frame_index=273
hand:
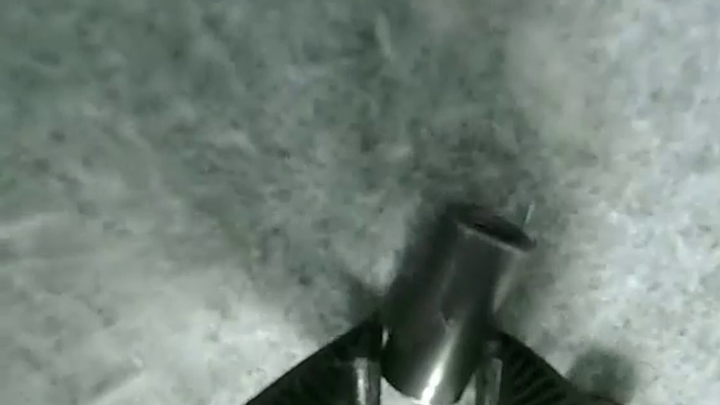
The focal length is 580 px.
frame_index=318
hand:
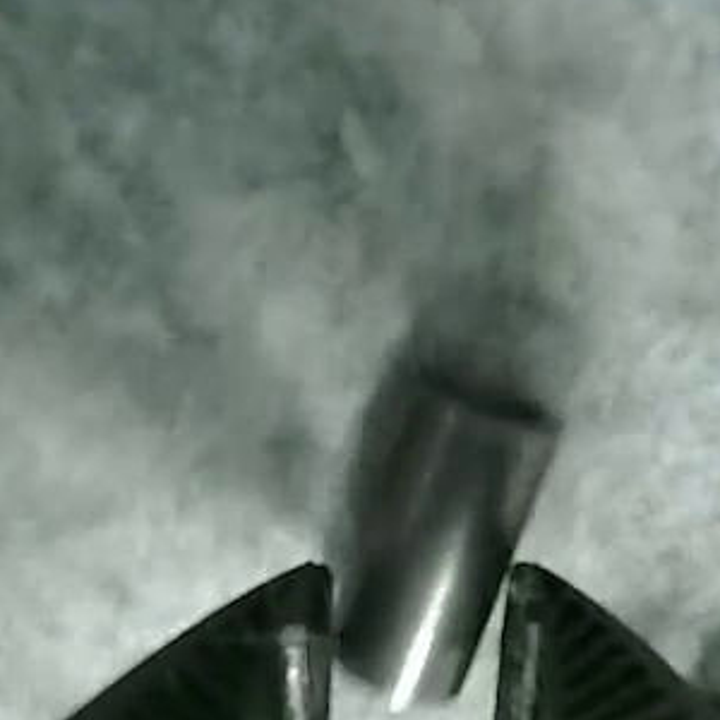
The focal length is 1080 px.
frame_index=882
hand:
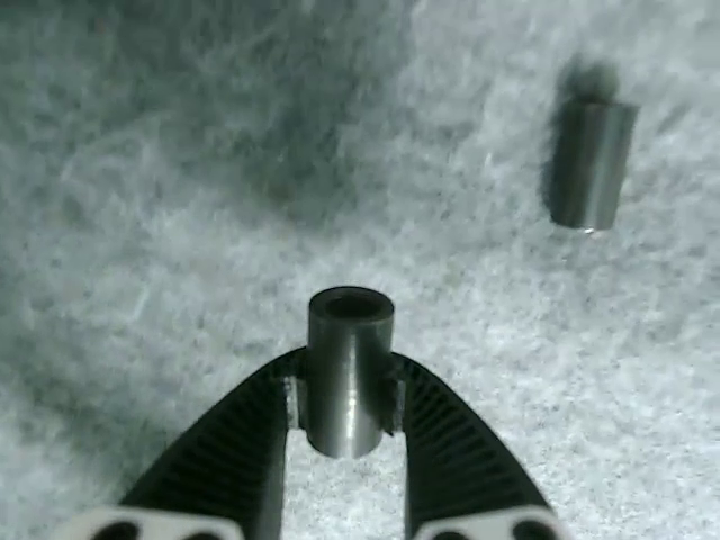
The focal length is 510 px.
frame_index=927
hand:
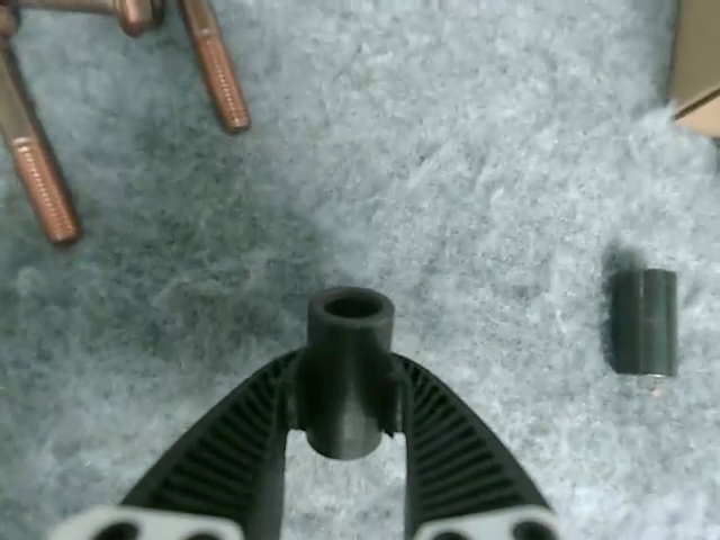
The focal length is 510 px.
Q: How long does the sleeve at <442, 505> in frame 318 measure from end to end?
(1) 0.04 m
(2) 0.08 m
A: 1
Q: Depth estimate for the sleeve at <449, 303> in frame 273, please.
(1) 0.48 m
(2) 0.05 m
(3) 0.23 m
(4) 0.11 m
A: 4
